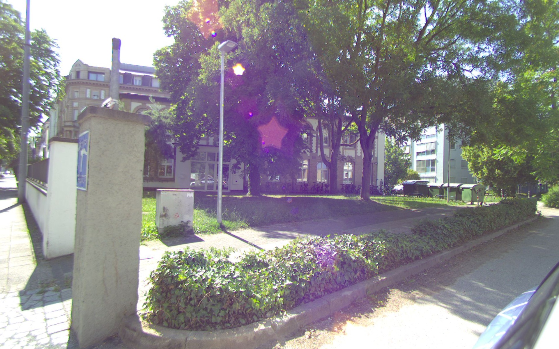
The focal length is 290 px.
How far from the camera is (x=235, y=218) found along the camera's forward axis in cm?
862

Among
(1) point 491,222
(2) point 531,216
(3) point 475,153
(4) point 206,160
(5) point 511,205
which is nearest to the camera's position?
(1) point 491,222

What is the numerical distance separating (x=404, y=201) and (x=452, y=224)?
11201 millimetres

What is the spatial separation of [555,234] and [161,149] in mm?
21465

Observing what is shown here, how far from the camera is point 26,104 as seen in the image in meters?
22.0

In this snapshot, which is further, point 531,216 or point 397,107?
point 531,216

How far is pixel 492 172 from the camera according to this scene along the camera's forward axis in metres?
34.3

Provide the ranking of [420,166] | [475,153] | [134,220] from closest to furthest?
[134,220]
[475,153]
[420,166]

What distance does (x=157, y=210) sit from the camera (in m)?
6.57

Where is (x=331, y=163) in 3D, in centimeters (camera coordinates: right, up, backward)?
(441, 57, -2283)

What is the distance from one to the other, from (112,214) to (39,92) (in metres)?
20.9

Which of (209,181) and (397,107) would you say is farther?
(209,181)

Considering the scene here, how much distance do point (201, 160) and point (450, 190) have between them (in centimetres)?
1824

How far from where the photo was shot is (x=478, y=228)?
735cm

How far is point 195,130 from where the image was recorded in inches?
711

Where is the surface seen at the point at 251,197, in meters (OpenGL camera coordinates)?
(-1.44, -1.53, -17.45)

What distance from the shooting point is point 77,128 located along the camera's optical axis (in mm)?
47032

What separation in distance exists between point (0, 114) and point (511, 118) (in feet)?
105

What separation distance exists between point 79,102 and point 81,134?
1195 cm

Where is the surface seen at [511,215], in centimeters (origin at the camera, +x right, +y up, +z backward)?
(802, -144, -984)

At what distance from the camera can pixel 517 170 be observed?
32.2m

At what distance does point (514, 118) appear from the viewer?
10822mm

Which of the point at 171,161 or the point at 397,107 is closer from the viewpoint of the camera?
the point at 397,107
